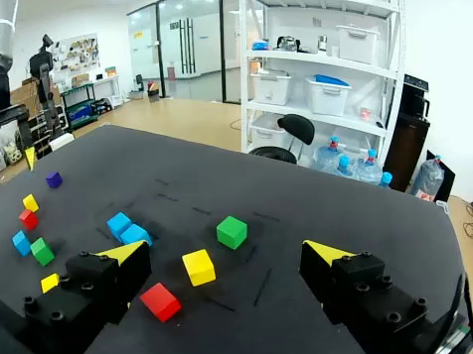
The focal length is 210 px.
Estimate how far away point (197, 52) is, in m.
3.286
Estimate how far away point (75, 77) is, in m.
2.815
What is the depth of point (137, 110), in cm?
344.0
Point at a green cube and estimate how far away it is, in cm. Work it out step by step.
Position in the image: (232, 232)
Endpoints: (217, 224), (245, 240)
Size in pixels = sqrt((245 - 217)^2 + (240 - 224)^2) = 32 px
True size ≈ 4.4 cm
Distance = focal length * true size / size in pixels = 210 * 4.4 / 32 = 28.9 cm
